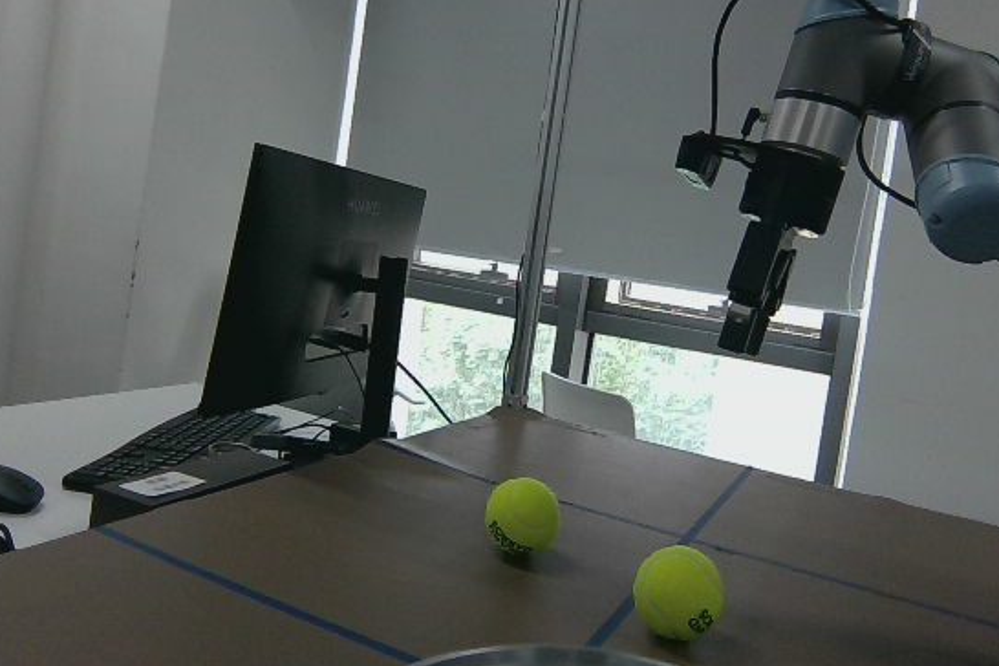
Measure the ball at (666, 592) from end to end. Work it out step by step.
Actual size ~ 6.7 cm
Opposite edges: (633, 592), (723, 592)
Size in the image = 723 - 633 = 90 px
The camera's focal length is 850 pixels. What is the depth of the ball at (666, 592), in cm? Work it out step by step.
Depth = focal length * actual size / size in the image = 850 * 6.7 / 90 = 63.3 cm
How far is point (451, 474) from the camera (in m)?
0.979
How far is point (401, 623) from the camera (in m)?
0.611
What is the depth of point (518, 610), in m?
0.660
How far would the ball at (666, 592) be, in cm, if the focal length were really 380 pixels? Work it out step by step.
Depth = focal length * actual size / size in the image = 380 * 6.7 / 90 = 28.3 cm
